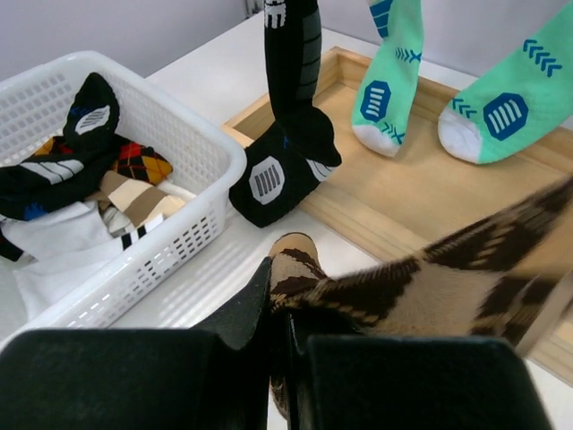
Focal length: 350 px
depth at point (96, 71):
0.453 m.
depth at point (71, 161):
0.397 m.
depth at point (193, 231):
0.329 m.
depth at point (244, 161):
0.310 m.
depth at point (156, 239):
0.266 m.
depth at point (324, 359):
0.033 m.
